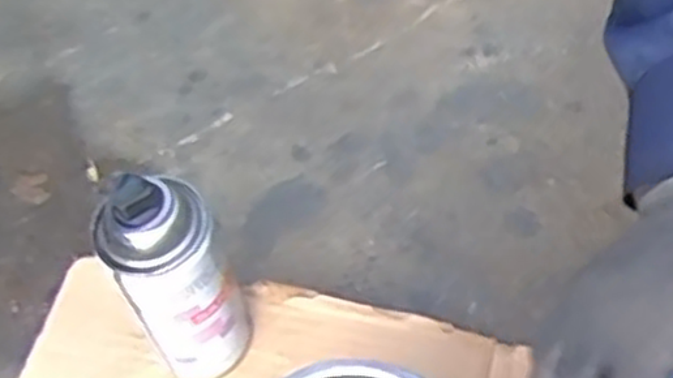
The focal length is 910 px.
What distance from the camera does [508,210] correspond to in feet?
1.99

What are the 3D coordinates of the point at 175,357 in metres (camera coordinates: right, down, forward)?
(-0.090, 0.095, 0.515)

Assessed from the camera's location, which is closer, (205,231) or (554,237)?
(205,231)

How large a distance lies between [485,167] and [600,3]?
0.607 feet

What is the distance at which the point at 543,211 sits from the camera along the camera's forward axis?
60.5cm

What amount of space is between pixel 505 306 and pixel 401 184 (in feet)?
0.38

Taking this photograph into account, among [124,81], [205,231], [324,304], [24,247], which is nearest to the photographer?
[205,231]

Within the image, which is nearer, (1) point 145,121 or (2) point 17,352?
(2) point 17,352

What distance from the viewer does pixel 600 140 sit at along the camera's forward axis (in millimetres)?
637

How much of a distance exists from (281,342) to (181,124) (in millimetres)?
220

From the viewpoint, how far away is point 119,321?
57.9 cm

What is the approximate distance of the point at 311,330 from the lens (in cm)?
55.6

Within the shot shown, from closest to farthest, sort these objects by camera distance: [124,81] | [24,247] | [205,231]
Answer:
[205,231] < [24,247] < [124,81]

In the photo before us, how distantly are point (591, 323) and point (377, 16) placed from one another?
46.4cm

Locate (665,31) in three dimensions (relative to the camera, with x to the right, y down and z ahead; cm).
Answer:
(12.8, -6.1, 35.3)

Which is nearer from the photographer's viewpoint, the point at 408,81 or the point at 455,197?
the point at 455,197

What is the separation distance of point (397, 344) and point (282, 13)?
329 millimetres

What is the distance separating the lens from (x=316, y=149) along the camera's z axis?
65.8 cm

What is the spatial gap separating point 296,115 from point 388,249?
140 mm

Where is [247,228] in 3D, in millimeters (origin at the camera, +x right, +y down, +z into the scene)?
(-61, 27, 624)

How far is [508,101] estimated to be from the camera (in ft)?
2.17

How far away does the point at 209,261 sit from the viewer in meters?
0.46

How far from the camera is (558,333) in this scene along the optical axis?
12.90 inches
